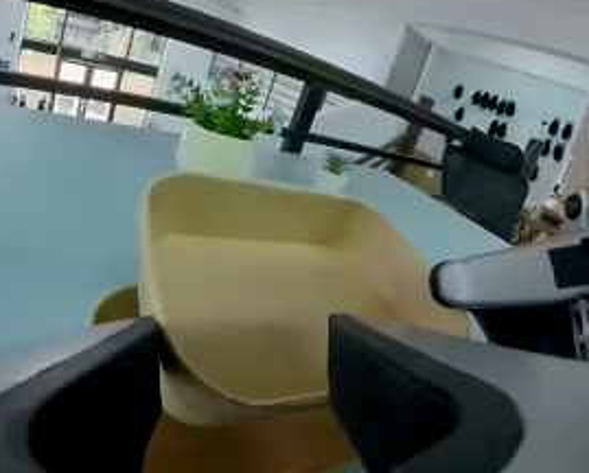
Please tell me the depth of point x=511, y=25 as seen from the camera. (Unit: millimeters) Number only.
2776

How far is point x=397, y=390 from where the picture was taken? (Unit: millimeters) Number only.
78

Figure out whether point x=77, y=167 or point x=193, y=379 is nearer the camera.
point x=193, y=379

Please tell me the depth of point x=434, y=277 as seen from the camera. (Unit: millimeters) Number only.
169

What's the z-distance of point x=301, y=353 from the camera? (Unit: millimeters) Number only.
148

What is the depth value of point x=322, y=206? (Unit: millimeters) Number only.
170

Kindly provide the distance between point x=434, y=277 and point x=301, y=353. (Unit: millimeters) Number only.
77

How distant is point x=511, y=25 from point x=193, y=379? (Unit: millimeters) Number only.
4185

